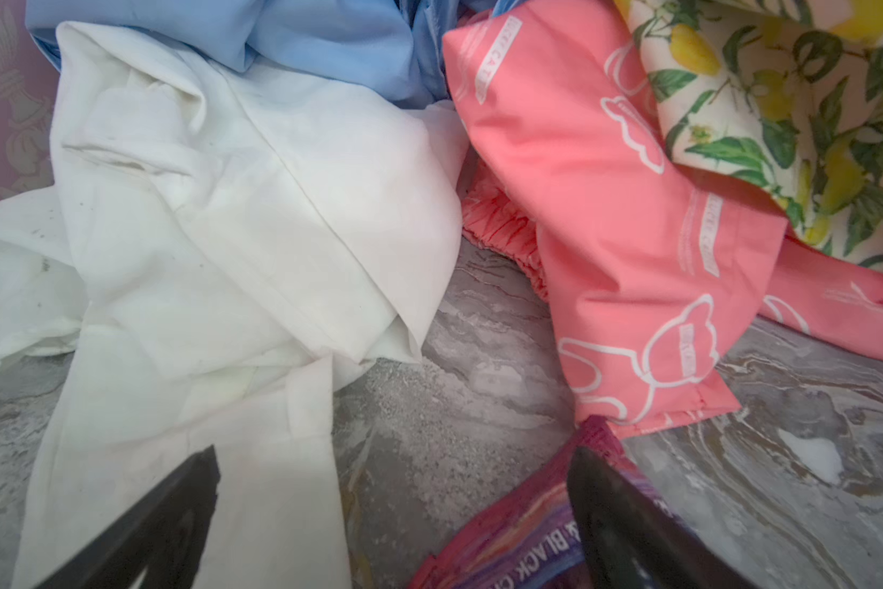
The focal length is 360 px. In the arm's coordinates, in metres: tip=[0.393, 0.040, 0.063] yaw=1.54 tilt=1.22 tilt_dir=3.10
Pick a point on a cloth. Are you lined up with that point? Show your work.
Cloth: pixel (234, 248)
Where the gripper would land, going straight down: (384, 514)
Offset right in the picture ≈ -0.060 m
Offset up in the picture ≈ 0.073 m
Picture right, in the arm's axes = (cos(yaw), sin(yaw)) = (cos(1.54), sin(1.54)) = (0.031, 1.000)
Picture up, in the arm's axes = (-sin(yaw), cos(yaw)) = (-1.000, 0.031)
Move = offset right × picture right + offset up × picture up = -0.060 × (0.031, 1.000) + 0.073 × (-1.000, 0.031) = (-0.075, -0.058) m
Goal = tip + move = (0.393, 0.040) + (-0.075, -0.058) = (0.318, -0.018) m
Distance to move = √((-0.075)² + (-0.058)²) = 0.095 m
Lined up (within 0.02 m)? 0.095 ≥ 0.02, so no
